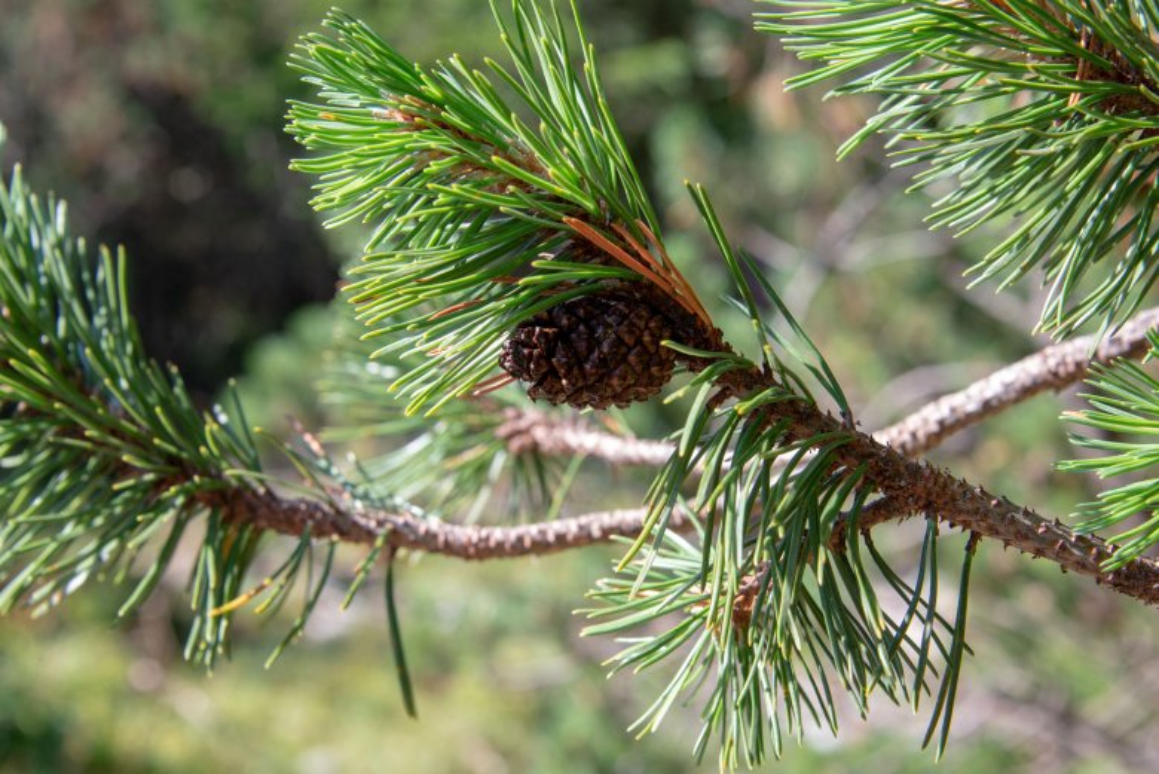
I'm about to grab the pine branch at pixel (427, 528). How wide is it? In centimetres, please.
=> 0.8
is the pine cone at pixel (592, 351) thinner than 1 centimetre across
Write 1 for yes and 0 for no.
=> 0
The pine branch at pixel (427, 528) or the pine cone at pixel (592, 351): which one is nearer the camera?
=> pine cone
